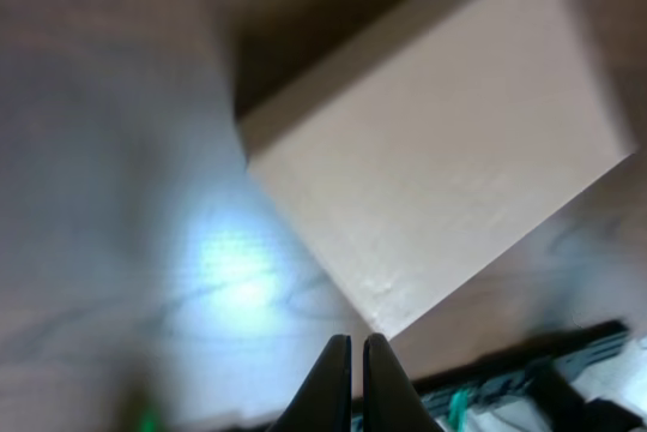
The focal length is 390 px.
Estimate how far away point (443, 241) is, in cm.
25.0
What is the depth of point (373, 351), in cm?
8.1
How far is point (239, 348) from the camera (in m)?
0.368
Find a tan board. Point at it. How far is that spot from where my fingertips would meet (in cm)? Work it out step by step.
Where the fingertips would meet: pixel (350, 354), depth ≈ 9.5 cm
Tan board: pixel (436, 138), depth ≈ 22.1 cm
Ahead = object depth - fingertip depth = 22.1 - 9.5 = 12.6 cm
Right of the fingertips ≈ 4.8 cm
Down from the fingertips ≈ -7.8 cm
Total distance = sqrt(ahead^2 + right^2 + down^2) = sqrt(12.6^2 + 4.8^2 + (-7.8)^2) = 15.6 cm
